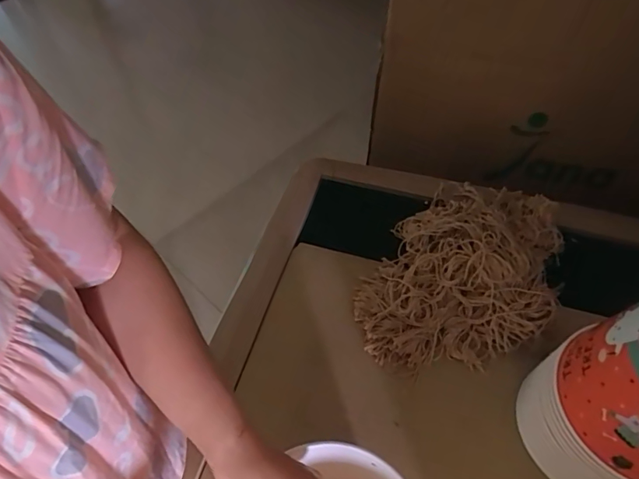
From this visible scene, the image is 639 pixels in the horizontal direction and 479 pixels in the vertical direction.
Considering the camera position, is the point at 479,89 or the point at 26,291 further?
the point at 479,89

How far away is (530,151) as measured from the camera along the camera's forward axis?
2.497ft

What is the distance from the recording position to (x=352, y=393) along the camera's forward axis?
55.4 cm

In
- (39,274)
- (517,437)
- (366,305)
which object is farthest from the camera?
(366,305)

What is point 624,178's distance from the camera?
773 millimetres

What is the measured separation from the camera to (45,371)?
249 millimetres

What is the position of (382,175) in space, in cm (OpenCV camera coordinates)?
(10.4, -10.4, 75.7)

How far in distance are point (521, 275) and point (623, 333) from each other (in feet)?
0.590

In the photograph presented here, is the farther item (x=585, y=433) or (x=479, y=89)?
(x=479, y=89)

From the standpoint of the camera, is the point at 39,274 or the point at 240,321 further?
the point at 240,321

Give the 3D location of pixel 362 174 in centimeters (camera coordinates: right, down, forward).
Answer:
(7.1, -10.6, 75.8)

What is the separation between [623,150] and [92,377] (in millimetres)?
824

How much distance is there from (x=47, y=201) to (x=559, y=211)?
66.1cm

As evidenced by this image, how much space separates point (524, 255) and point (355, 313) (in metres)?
0.226

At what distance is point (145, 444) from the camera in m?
0.366

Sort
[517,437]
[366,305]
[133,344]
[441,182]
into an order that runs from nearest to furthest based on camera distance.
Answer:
1. [133,344]
2. [517,437]
3. [366,305]
4. [441,182]

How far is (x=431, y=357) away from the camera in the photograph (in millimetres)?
565

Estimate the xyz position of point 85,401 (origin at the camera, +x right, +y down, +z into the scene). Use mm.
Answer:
(-145, 101, 278)

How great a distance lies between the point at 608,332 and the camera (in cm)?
39.5

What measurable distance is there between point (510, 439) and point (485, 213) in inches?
11.20

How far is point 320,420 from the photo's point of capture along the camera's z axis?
1.773 feet

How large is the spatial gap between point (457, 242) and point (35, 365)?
0.474 metres

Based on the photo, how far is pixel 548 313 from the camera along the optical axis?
1.770 feet
